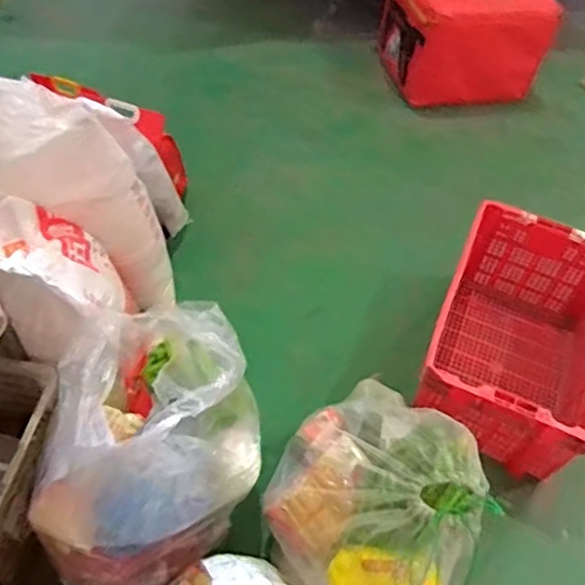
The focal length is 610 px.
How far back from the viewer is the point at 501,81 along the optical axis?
87.98 inches

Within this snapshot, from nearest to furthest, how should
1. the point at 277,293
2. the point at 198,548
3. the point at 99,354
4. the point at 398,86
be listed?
the point at 99,354, the point at 198,548, the point at 277,293, the point at 398,86

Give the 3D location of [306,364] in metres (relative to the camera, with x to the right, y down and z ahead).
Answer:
(0.037, 0.185, 1.625)

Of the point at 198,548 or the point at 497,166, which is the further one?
the point at 497,166

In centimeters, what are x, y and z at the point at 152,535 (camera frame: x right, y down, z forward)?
(-24.0, 41.3, 109.0)

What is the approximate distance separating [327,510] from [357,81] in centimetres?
175.8

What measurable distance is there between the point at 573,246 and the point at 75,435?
1.291m

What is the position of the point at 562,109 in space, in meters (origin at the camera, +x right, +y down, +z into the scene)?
(1.050, -0.712, 2.337)

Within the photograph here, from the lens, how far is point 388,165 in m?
2.203

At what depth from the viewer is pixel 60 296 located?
1.125 meters

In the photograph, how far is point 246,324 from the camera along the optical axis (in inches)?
65.41

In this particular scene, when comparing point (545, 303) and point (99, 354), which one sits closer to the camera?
point (99, 354)

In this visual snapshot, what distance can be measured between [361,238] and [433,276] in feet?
0.848

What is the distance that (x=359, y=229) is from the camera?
2006 millimetres

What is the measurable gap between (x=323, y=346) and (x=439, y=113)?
45.13 inches

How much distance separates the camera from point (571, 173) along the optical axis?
2.175m

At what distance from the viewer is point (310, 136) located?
2.243m

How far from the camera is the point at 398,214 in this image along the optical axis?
207.1cm

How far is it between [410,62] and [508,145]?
1.555 ft

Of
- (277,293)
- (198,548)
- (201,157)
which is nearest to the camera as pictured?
(198,548)

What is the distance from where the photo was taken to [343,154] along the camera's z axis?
2222 mm

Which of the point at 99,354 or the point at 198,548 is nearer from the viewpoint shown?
the point at 99,354

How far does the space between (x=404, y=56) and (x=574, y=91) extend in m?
0.740
